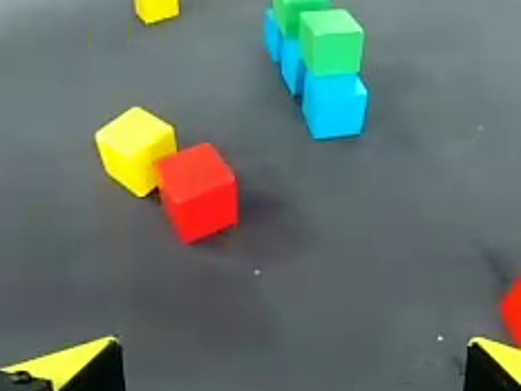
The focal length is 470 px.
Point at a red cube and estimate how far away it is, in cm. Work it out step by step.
Location: (195, 179)
Endpoints: (181, 150), (216, 230)
Span in the image = sqrt((216 - 181)^2 + (230 - 150)^2) = 87 px
Physical span ≈ 4.1 cm
Depth = focal length * physical span / span in the image = 470 * 4.1 / 87 = 22.1 cm
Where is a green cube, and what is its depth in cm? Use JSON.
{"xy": [334, 39], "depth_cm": 25.0}
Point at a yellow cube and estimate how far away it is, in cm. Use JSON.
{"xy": [135, 139], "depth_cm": 22.2}
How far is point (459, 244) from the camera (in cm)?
22.4
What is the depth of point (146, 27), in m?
0.366
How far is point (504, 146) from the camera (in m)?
0.279
